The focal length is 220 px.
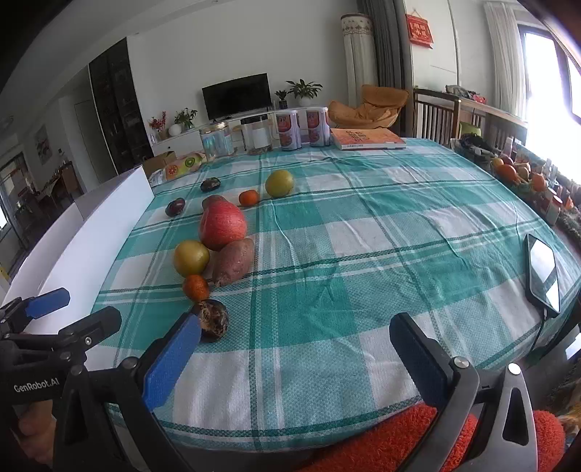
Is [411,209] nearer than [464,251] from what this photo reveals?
No

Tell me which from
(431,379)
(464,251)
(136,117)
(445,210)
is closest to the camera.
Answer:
(431,379)

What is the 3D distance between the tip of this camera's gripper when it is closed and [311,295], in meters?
0.101

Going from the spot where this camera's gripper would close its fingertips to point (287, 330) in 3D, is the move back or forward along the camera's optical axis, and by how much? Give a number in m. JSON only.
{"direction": "forward", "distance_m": 0.072}

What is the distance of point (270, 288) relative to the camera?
0.793 feet

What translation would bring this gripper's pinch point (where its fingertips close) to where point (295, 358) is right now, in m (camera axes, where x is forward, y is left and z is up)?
(0.050, 0.000, -0.058)

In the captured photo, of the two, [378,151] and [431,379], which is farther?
[378,151]

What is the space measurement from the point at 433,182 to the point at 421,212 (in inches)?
5.59

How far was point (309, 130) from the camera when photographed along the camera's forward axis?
23.20 inches

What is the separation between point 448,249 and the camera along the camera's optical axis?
0.248 metres

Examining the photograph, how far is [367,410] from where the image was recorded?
13.6 cm

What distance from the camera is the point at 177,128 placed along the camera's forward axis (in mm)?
2387

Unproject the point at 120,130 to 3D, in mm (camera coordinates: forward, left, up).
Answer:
(2160, 2539, 1738)

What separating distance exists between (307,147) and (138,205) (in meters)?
0.494

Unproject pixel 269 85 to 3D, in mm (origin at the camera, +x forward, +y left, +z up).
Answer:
(2280, 319, 2108)

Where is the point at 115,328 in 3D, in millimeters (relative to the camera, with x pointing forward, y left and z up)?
(107, 120, -53)

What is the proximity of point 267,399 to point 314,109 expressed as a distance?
65.4cm

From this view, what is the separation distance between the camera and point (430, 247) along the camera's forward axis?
0.841ft

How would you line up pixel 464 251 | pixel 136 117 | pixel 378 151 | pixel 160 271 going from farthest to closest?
pixel 136 117, pixel 378 151, pixel 160 271, pixel 464 251

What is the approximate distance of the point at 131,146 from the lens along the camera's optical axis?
2.376 metres

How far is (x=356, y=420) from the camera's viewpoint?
13.2cm

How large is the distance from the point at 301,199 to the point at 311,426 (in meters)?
0.335

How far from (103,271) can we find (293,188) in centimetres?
39.1

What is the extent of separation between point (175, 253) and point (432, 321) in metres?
0.299

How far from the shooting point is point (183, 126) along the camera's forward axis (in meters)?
2.428

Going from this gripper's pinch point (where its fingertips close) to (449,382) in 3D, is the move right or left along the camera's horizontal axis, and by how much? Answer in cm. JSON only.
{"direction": "right", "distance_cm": 5.3}

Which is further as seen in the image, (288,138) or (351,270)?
(288,138)
